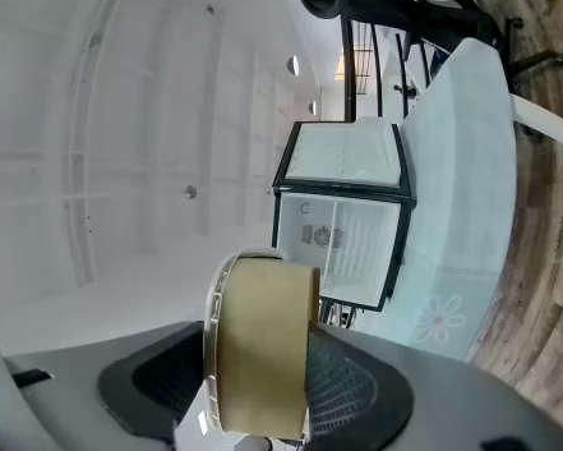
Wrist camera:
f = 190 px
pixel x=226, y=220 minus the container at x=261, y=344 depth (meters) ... 3.81
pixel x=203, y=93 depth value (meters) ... 2.91
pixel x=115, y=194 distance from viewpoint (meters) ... 1.81
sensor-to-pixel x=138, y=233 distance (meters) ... 2.19
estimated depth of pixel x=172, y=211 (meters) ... 2.72
